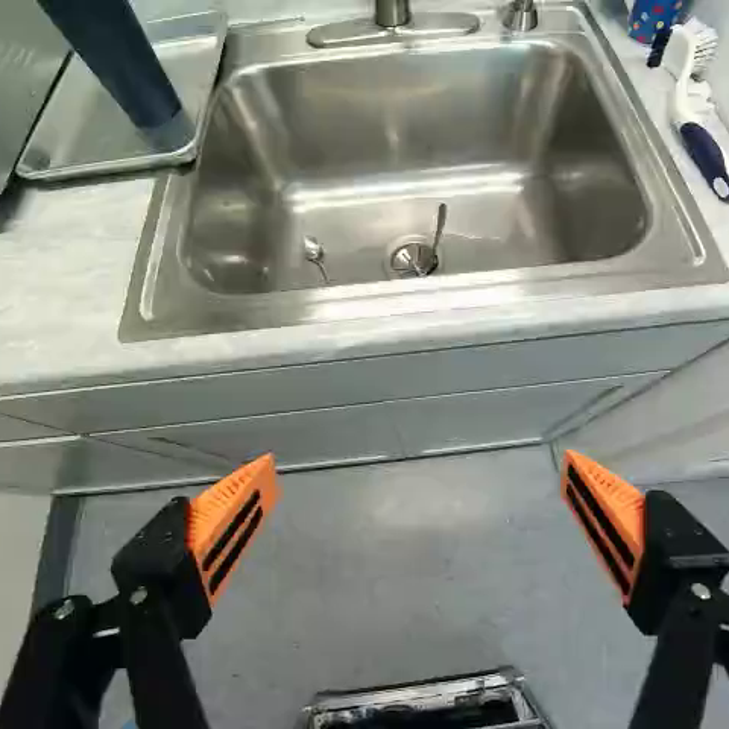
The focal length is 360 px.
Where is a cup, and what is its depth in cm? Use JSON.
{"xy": [113, 66], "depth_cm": 37.2}
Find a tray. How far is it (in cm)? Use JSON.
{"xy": [84, 126], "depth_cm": 46.1}
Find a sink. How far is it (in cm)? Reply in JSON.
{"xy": [435, 114], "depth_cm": 56.3}
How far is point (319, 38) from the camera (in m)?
0.520
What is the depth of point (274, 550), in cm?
98.4
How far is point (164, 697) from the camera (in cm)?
8.0
